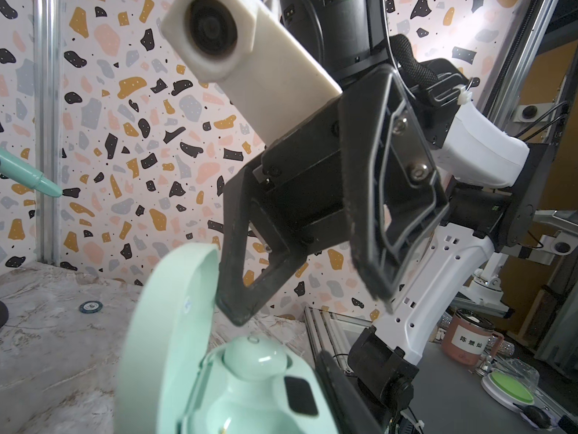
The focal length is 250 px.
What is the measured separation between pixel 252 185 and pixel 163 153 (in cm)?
57.2

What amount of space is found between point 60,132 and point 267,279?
745mm

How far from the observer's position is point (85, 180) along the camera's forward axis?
1.947ft

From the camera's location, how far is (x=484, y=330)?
0.650 meters

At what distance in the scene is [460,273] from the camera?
37.4cm

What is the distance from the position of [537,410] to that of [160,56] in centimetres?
107.7

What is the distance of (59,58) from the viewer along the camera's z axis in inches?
20.82

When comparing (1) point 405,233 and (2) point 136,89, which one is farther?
(2) point 136,89

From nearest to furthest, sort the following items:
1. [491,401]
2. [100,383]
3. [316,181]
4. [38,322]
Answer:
[316,181], [100,383], [38,322], [491,401]

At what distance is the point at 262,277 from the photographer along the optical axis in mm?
121

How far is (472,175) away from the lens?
337mm

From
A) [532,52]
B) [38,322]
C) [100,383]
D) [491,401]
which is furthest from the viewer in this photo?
[532,52]

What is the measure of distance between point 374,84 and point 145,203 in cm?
66.6

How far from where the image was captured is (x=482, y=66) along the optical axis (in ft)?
2.125

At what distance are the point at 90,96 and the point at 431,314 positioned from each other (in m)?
0.816

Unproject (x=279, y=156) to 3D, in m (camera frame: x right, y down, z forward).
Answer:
(-0.006, -0.031, 0.138)

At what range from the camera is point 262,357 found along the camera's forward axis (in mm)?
77

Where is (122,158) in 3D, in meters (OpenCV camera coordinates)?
(-0.431, -0.140, 0.597)

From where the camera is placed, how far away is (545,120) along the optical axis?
1.882 ft

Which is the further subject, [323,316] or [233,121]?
[323,316]

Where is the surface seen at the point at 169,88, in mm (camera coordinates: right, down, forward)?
(-295, -292, 586)

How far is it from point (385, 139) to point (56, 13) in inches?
30.78

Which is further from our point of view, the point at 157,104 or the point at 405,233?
the point at 157,104
